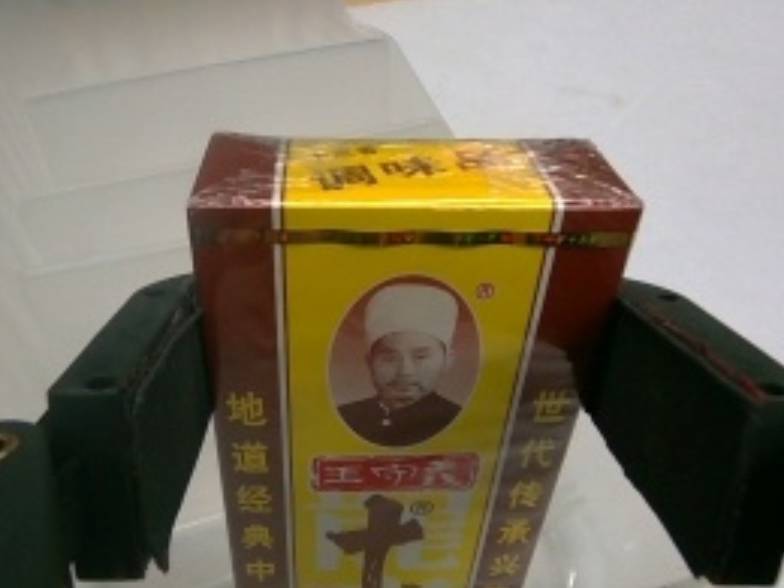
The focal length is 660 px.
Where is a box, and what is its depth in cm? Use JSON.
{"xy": [411, 260], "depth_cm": 8.1}
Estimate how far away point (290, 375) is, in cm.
8.9
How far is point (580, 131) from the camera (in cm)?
29.5
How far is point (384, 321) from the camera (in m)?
0.086
